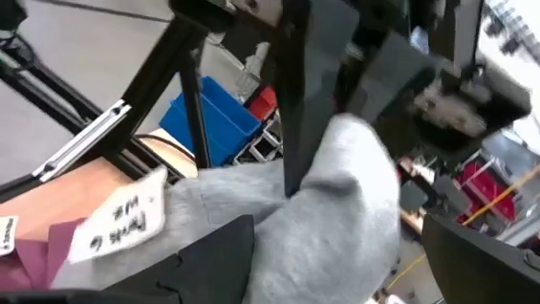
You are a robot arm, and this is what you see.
How much lateral travel brings the tool tip in line with the grey cloth at x=325, y=209 in centimeters? 0.5 centimetres left
Where along the depth axis is the grey cloth at x=325, y=209, counting from the camera in centimeters? 10.3 centimetres
